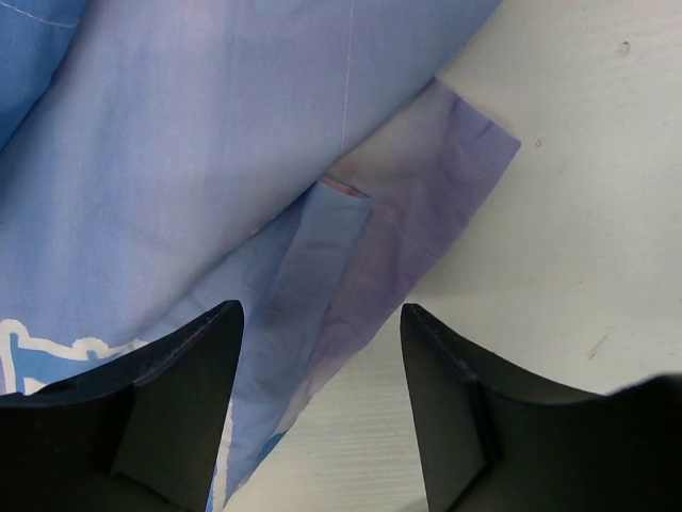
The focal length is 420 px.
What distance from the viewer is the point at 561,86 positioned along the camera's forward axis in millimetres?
140

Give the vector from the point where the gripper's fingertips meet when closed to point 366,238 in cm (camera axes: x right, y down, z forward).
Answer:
(1.7, -2.6, 1.4)

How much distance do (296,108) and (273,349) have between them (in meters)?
0.094

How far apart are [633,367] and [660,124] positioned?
10.2 centimetres

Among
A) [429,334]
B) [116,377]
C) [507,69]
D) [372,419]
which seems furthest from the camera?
[372,419]

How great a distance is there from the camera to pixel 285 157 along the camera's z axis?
140 millimetres

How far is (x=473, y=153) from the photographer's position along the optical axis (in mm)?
149

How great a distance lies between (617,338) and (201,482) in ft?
0.560

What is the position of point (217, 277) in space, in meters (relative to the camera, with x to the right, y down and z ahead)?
(-0.048, 0.006, 0.170)

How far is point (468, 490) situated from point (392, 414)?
0.406 ft

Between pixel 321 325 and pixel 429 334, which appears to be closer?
pixel 429 334

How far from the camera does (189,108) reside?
0.139 metres

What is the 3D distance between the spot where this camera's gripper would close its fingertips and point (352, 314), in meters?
0.028

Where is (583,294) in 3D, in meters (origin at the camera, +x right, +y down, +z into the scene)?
(0.100, 0.013, 0.168)

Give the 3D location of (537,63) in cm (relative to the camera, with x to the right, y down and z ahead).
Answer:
(6.7, -6.7, 13.8)

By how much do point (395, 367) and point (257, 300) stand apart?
0.068m

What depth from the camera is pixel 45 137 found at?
143mm

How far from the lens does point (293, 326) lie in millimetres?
169

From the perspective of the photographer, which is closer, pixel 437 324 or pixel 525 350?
pixel 437 324

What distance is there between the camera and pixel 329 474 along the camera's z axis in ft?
0.690

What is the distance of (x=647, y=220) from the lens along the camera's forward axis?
15.6cm

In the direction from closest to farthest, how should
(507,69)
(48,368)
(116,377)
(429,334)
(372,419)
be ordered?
(116,377) < (429,334) < (507,69) < (48,368) < (372,419)

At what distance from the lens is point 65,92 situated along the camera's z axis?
0.138 meters

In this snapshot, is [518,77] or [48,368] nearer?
[518,77]

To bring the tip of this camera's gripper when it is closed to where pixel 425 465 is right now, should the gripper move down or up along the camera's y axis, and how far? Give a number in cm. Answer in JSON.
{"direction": "down", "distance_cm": 3.6}

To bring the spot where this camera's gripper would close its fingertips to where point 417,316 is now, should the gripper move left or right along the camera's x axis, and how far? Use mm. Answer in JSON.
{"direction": "right", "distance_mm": 30}

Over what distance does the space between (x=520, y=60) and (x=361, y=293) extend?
101 millimetres
